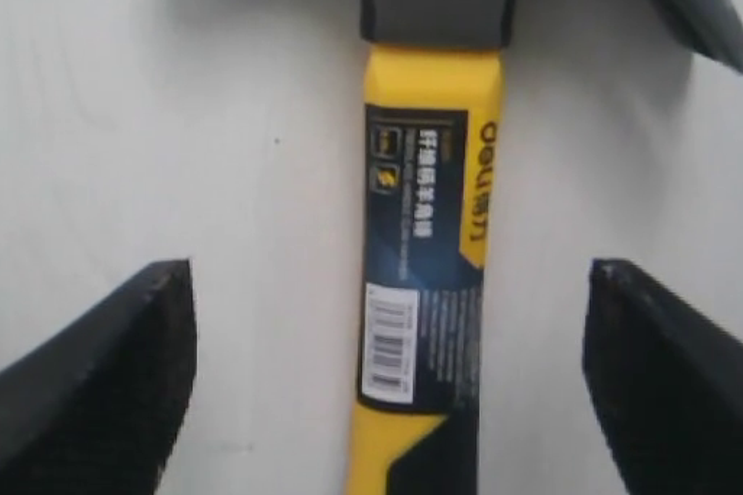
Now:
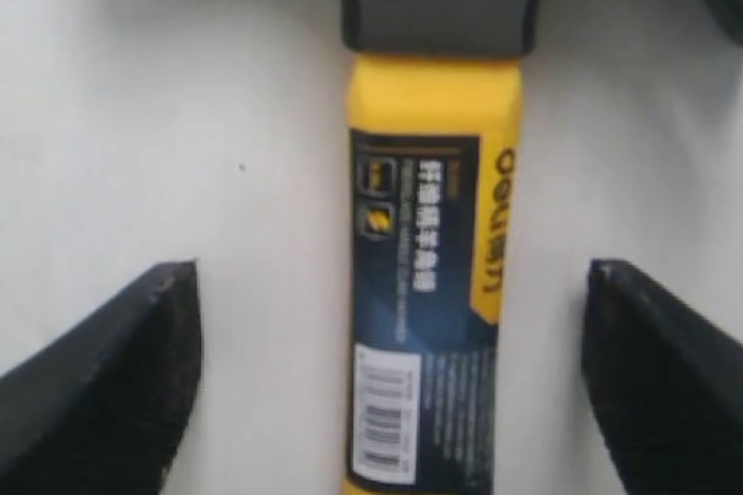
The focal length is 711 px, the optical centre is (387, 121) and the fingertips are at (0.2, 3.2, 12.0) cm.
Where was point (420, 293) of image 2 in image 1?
[419, 239]
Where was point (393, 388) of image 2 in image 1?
[396, 319]
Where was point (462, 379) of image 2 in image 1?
[453, 313]
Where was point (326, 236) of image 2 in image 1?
[345, 202]
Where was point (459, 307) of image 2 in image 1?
[451, 252]
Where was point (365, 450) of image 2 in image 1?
[373, 374]
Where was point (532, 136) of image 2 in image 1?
[514, 125]
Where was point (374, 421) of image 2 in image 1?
[380, 348]
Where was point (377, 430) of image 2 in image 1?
[383, 356]
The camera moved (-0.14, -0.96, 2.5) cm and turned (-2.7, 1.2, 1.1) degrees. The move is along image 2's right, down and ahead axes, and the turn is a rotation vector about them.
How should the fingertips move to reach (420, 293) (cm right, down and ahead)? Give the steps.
Same point in image 1: (419, 239)
Lens distortion: small
Without the rotation = (419, 239) rotated by (2.7, -1.2, -1.1) degrees = (406, 204)
Shift in y = 204 - 293 = -89 px
Pixels from centre = 204 - 121 = 83 px
Depth = (focal length * move down - pixels from centre * move ahead) / shift = (711 * (-0.96) - 83 * 2.5) / (-89) = (-682.56 - 207.5) / (-89) = -890.06 / (-89) = 10.0 cm
Right of the camera = (x - centre x) * depth / focal length = (420 - 387) * 10.0 / 711 = 0.5 cm
Down from the camera = (y - centre y) * depth / focal length = (293 - 121) * 10.0 / 711 = 2.4 cm
Offset = (right, down, depth) - fingertips = (0.5, 2.4, 10.0) - (0.2, 3.2, 12.0) = (0.3, -0.8, -2.0) cm
Between the fingers? maybe
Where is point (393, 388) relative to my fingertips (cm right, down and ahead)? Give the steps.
Same point in image 1: (396, 319)
Lens distortion: small
Without the rotation = (396, 319) rotated by (2.7, -1.2, -1.1) degrees = (385, 283)
Shift in y = 283 - 388 = -105 px
Pixels from centre = 283 - 121 = 162 px
Depth = (focal length * move down - pixels from centre * move ahead) / shift = (711 * (-0.96) - 162 * 2.5) / (-105) = (-682.56 - 405) / (-105) = -1087.56 / (-105) = 10.4 cm
Right of the camera = (x - centre x) * depth / focal length = (393 - 387) * 10.4 / 711 = 0.1 cm
Down from the camera = (y - centre y) * depth / focal length = (388 - 121) * 10.4 / 711 = 3.9 cm
Offset = (right, down, depth) - fingertips = (0.1, 3.9, 10.4) - (0.2, 3.2, 12.0) = (-0.1, 0.7, -1.6) cm
Between the fingers? yes
